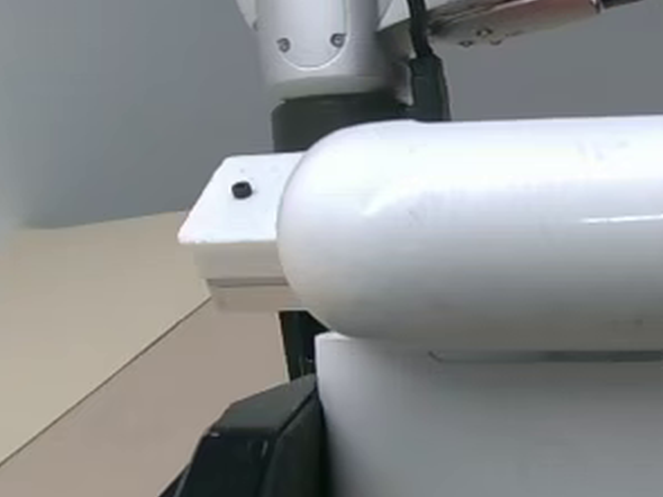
Seen from the camera, the case at 567,356 lies at a depth of 85 millimeters.
The surface at 612,158 appears at a camera distance of 73 millimeters.
The scene depth at the surface at 506,205 is 73 millimeters.
